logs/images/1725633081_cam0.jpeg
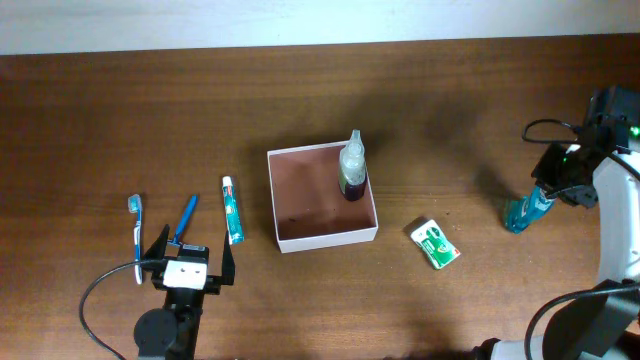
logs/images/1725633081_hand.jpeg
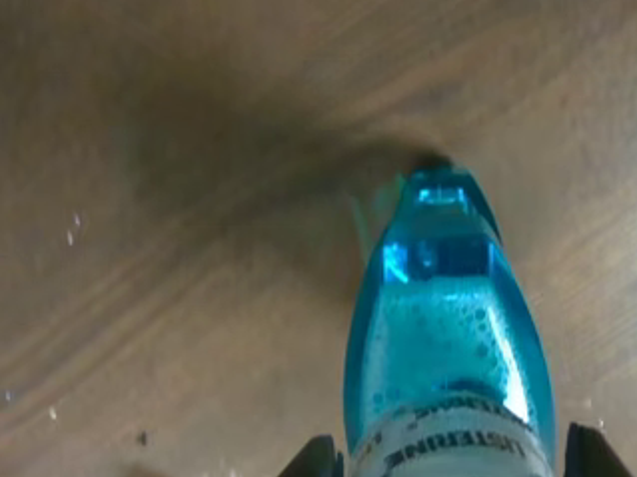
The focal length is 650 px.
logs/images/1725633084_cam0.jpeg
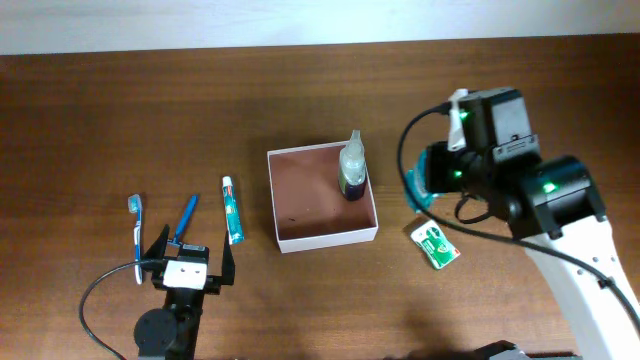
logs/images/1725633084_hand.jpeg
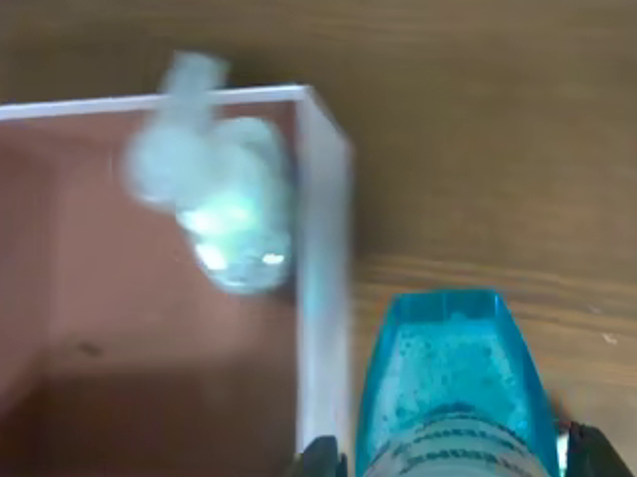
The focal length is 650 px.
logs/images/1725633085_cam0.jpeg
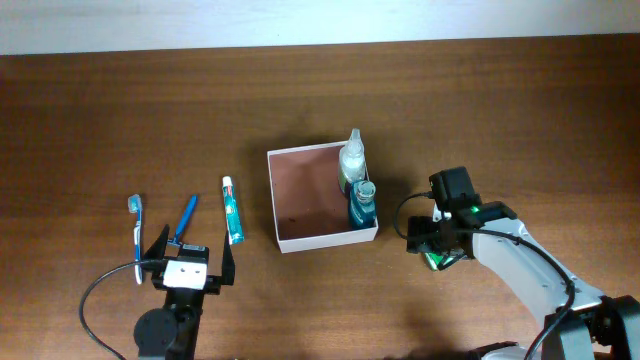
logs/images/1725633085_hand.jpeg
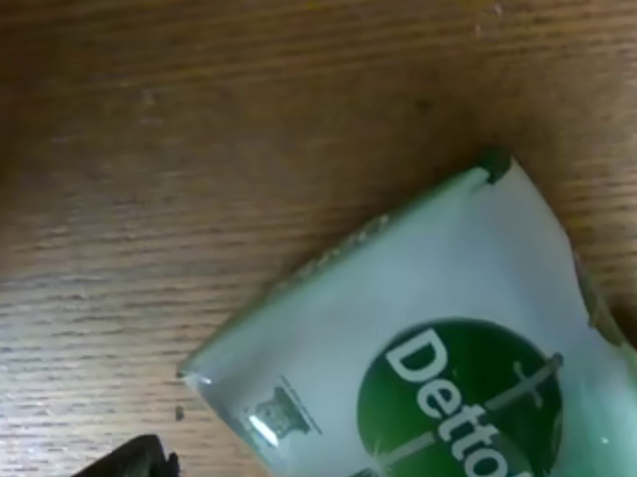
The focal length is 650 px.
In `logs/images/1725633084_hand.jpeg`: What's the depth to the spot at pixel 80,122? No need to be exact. roughly 14 inches
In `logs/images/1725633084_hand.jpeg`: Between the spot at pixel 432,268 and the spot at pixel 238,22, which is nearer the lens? the spot at pixel 432,268
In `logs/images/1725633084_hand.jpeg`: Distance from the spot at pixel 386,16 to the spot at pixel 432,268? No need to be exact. roughly 6 inches
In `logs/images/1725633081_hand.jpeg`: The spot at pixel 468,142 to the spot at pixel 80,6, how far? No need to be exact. roughly 6 inches
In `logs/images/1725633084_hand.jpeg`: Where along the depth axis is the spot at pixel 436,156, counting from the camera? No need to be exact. roughly 15 inches
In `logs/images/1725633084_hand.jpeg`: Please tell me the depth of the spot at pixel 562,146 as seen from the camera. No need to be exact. roughly 14 inches
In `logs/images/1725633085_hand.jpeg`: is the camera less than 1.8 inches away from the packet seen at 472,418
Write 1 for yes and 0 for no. 0
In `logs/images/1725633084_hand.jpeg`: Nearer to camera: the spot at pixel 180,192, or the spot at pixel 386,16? the spot at pixel 180,192
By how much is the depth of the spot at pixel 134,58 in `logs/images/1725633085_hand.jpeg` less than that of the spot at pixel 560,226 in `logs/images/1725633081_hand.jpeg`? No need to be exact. 5 inches
